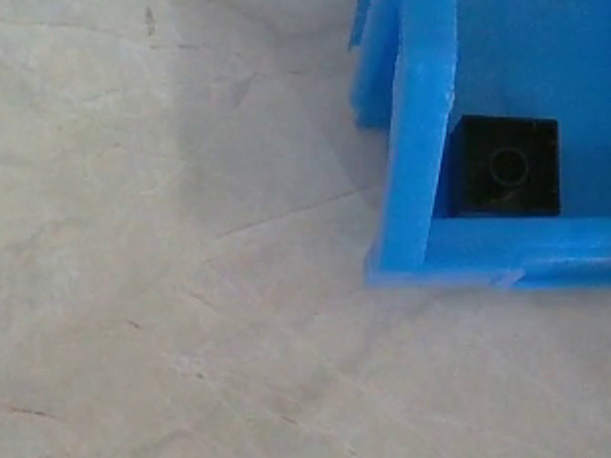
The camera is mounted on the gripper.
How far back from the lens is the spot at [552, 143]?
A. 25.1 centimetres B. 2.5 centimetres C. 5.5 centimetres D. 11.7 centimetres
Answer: A
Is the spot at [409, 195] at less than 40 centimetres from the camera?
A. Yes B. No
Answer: A
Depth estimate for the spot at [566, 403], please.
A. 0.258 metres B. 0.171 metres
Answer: A
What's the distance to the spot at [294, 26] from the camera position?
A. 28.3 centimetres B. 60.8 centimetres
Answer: A
